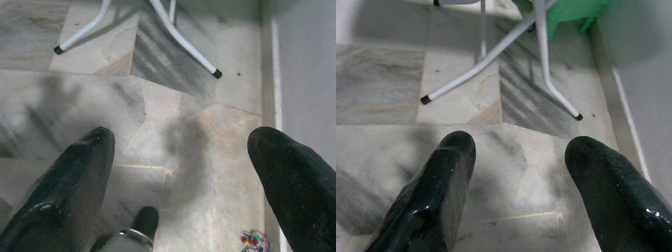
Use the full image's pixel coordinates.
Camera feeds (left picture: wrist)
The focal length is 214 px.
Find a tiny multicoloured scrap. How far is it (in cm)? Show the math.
Pixel: (251, 240)
Edges: (241, 240), (268, 240)
Apparent size = 268 - 241 = 27 px
True size: about 7.7 cm
Distance = focal length * true size / apparent size = 214 * 7.7 / 27 = 61.0 cm
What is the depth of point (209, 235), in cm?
63.7
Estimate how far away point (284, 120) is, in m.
0.64
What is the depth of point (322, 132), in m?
0.48
